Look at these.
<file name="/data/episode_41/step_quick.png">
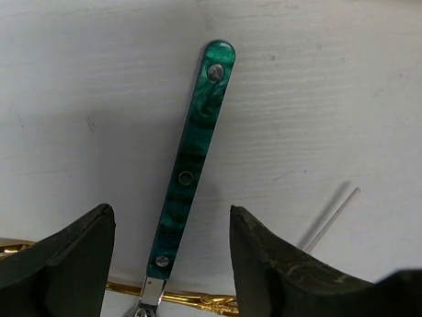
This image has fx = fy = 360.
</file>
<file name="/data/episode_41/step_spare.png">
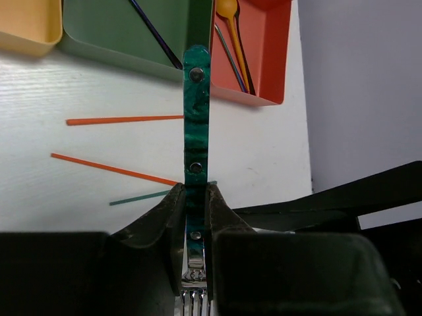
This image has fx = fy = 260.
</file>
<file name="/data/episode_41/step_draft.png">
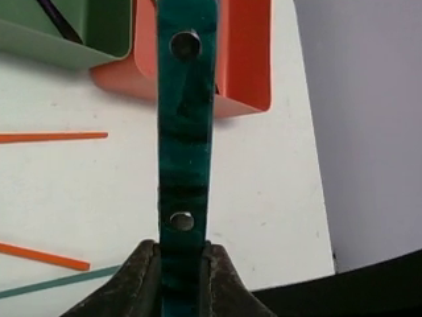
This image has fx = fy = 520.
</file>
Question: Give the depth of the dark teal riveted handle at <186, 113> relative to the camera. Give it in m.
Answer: Roughly 0.120 m.

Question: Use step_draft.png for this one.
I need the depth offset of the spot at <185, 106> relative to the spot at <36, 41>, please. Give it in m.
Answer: -0.234 m.

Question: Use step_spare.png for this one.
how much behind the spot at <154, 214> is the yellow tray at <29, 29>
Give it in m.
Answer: Estimated 0.174 m.

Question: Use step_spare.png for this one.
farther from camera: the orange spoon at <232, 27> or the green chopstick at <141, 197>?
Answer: My answer is the orange spoon.

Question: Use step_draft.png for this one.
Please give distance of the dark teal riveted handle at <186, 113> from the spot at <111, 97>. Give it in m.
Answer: They're about 0.346 m apart.

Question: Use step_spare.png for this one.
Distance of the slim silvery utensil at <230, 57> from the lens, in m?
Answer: It's 0.456 m away.

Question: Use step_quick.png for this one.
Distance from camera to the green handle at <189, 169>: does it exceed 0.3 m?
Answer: no

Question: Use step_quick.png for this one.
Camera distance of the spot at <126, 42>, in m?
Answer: I'd estimate 0.141 m.

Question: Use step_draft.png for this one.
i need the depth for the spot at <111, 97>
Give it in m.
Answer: Around 0.454 m.

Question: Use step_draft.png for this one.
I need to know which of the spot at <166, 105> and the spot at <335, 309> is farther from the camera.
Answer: That would be the spot at <335, 309>.

